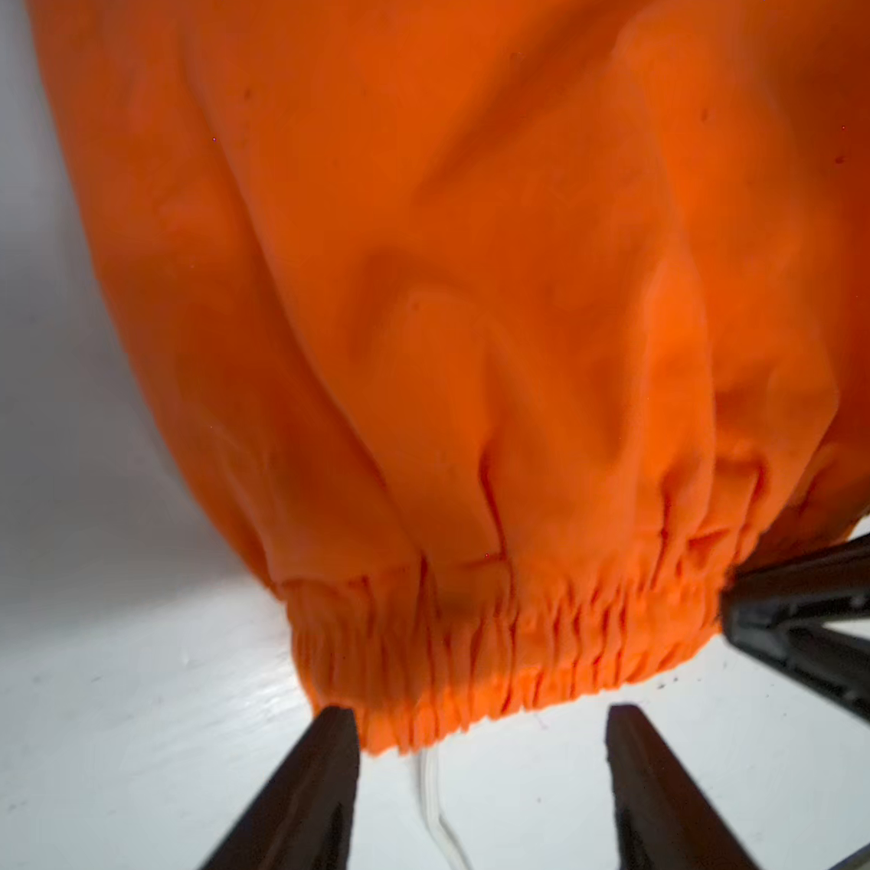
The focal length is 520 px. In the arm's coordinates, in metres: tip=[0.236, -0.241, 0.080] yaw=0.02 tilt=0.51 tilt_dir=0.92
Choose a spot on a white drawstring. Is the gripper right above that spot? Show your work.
White drawstring: pixel (446, 842)
Where the gripper would land: (450, 656)
Offset right in the picture ~ 0.009 m
Offset up in the picture ~ -0.080 m
Picture right, in the arm's axes = (cos(yaw), sin(yaw)) = (cos(0.02), sin(0.02)) = (1.000, 0.020)
Picture up, in the arm's axes = (-sin(yaw), cos(yaw)) = (-0.020, 1.000)
Move = offset right * picture right + offset up * picture up = 0.009 * (1.000, 0.020) + (-0.080) * (-0.020, 1.000) = (0.011, -0.080) m
New position = tip + move = (0.236, -0.241) + (0.011, -0.080) = (0.247, -0.321) m
Distance to move = sqrt(0.011**2 + (-0.080)**2) = 0.081 m
Lined up (within 0.02 m)? 0.081 >= 0.02, so no
